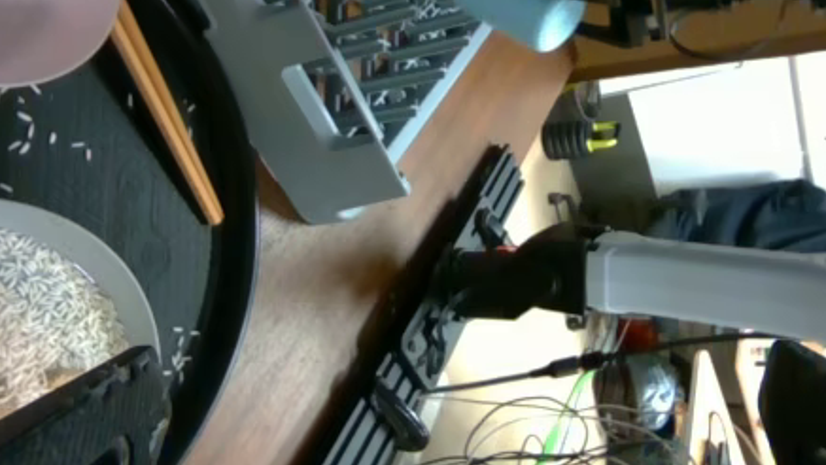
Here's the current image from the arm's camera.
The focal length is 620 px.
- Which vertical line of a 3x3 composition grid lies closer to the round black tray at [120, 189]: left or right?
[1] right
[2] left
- [2]
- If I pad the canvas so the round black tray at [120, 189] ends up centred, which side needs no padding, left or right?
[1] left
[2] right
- [2]
